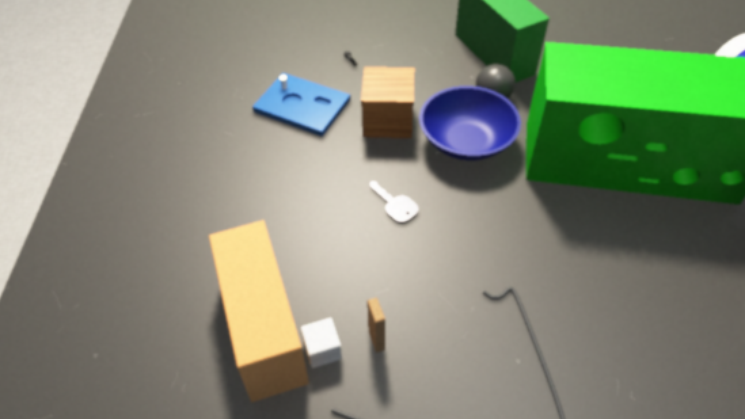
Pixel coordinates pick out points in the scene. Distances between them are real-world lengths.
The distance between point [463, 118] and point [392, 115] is 8 centimeters.
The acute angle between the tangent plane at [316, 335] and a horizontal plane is 0 degrees.
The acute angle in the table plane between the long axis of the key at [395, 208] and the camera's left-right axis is 49 degrees.
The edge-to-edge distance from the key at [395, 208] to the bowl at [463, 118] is 6 centimeters.
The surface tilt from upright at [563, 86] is 90 degrees.
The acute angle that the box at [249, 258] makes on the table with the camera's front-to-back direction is 19 degrees.
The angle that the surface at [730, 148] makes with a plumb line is 0 degrees.
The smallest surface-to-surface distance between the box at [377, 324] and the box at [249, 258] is 6 centimeters.
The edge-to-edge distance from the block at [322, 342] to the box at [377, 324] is 3 centimeters.
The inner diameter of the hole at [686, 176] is 2 centimeters.
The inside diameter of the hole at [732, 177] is 2 centimeters.
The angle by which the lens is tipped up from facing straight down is 38 degrees.
